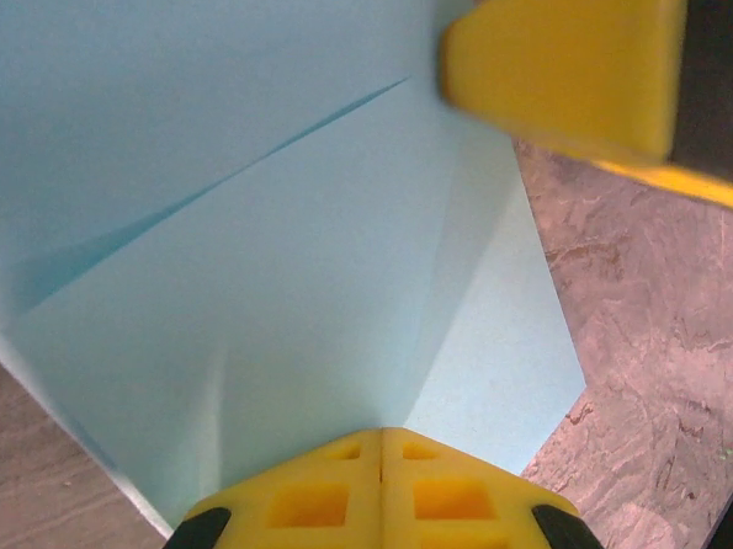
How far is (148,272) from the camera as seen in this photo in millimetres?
63

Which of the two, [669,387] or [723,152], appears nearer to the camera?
[723,152]

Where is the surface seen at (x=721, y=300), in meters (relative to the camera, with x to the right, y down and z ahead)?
(0.159, 0.012, 0.213)

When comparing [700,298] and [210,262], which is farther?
[700,298]

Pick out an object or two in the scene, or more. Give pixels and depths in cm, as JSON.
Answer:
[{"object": "paper", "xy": [277, 287], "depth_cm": 7.6}]

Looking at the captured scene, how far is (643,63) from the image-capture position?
0.213 feet

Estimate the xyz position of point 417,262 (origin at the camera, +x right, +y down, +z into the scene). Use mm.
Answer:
(10, -2, 94)

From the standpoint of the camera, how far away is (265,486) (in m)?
0.069

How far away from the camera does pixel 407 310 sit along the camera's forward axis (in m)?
0.094

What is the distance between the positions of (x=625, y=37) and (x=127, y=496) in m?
0.094

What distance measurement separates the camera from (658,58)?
0.064 meters

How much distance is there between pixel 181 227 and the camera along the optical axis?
0.066 m

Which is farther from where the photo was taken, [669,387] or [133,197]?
[669,387]

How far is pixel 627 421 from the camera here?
16.8 cm

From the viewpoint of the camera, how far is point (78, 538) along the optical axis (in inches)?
2.52

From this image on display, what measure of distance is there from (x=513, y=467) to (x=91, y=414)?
0.337 feet

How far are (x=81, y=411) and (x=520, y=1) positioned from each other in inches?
3.41
